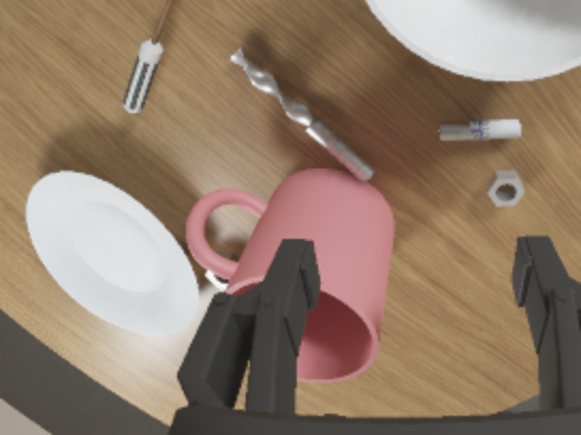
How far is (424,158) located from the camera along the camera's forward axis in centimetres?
26.7

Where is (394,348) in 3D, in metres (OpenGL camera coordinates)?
(0.082, -0.109, -0.377)

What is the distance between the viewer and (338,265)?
227 mm

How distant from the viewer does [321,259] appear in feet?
0.744

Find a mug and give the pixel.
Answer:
[342, 252]

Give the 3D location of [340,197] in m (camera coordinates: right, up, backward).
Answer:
(0.028, 0.011, -0.267)

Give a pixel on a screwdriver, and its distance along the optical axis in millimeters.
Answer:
[150, 56], 261 millimeters

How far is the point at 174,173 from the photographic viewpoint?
1.065ft

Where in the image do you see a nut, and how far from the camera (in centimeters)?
(509, 195), 26.0 centimeters

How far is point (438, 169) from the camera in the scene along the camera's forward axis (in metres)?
0.268

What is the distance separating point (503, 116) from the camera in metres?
0.237

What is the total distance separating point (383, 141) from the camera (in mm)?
268

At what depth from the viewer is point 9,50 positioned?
11.91 inches

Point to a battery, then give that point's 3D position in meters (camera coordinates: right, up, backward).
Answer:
(479, 129), at (0.100, 0.048, -0.236)
